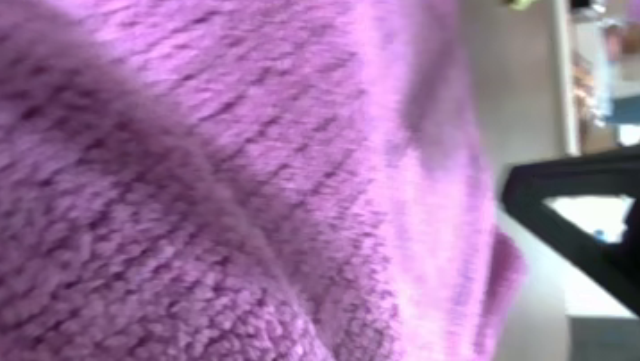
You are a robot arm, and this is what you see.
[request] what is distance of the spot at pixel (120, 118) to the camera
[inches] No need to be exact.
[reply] Roughly 4 inches.
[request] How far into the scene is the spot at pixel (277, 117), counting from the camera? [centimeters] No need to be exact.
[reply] About 15 centimeters.
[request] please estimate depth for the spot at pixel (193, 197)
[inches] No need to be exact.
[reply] 4 inches.
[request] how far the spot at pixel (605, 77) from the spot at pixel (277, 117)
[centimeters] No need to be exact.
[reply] I get 126 centimeters.
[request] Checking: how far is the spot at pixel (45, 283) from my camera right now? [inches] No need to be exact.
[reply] Depth: 3 inches.
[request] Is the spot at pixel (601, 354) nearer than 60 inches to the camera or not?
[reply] No.
